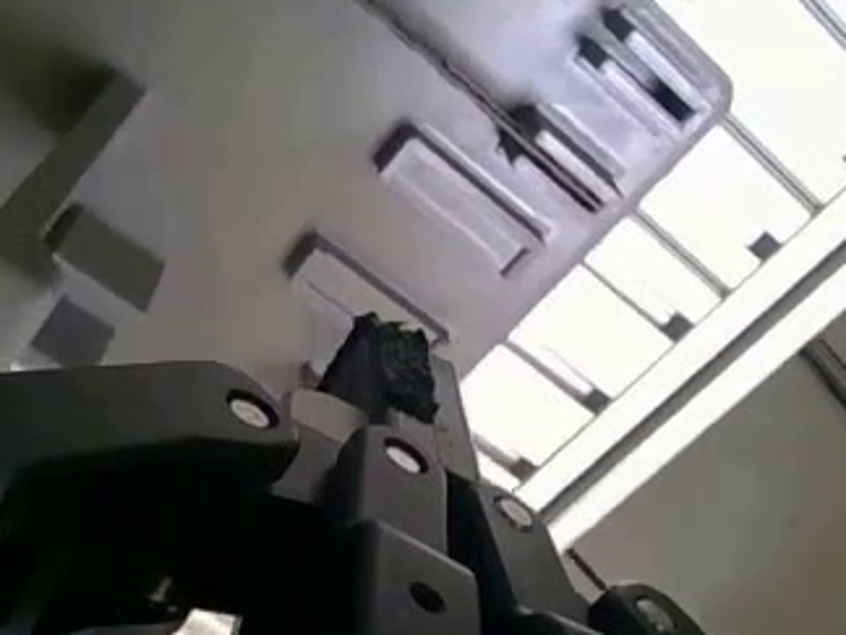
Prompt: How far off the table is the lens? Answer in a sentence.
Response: The camera is at 319 mm.

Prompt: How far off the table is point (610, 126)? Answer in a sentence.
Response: Its height is 0 mm.

